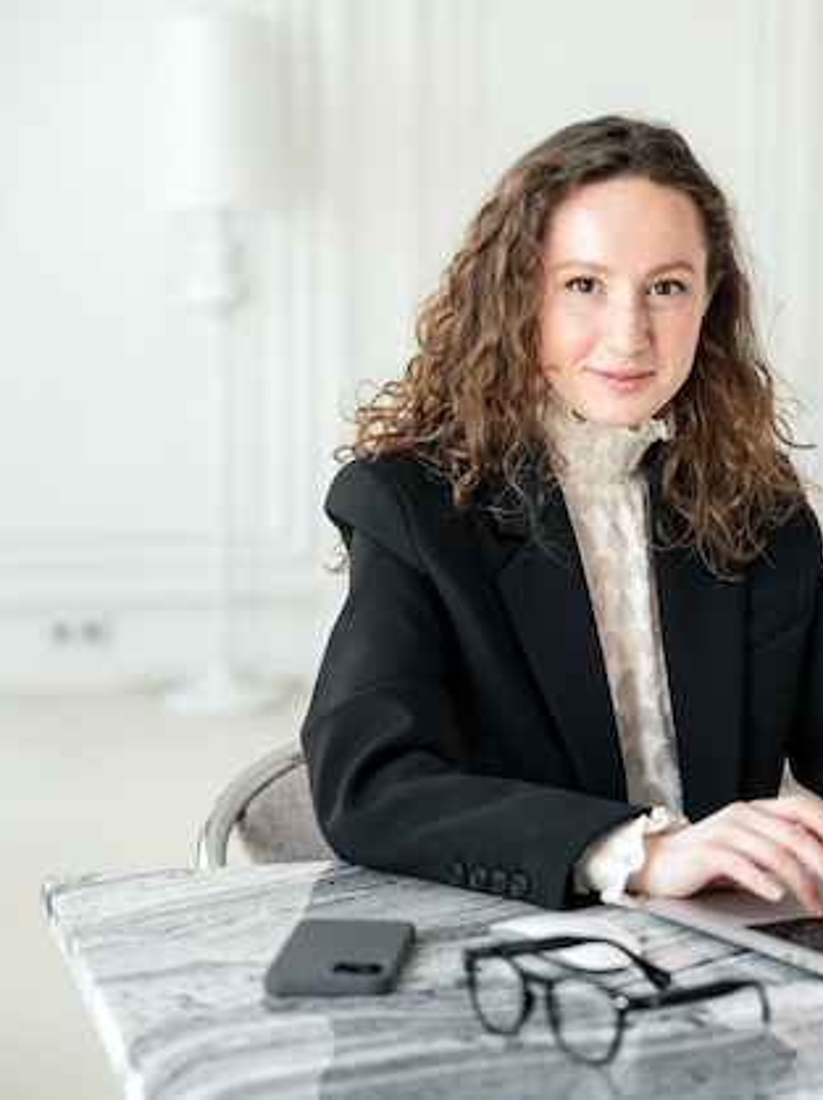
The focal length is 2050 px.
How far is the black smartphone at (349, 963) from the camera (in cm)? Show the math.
Opposite edges: (272, 960), (409, 960)
Real size across the line of sight ≈ 8.2 cm
Size in the image = 409 − 272 = 137 px
Distance from the camera = focal length × real size ÷ size in the image = 2050 × 8.2 ÷ 137 = 122.7 cm
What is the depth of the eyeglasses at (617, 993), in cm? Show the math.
Opposite edges: (479, 944), (764, 1024)
Real size across the line of sight ≈ 17.4 cm
Size in the image = √((764 − 479)² + (1024 − 944)²) = 296 px
Distance from the camera = focal length × real size ÷ size in the image = 2050 × 17.4 ÷ 296 = 120.5 cm
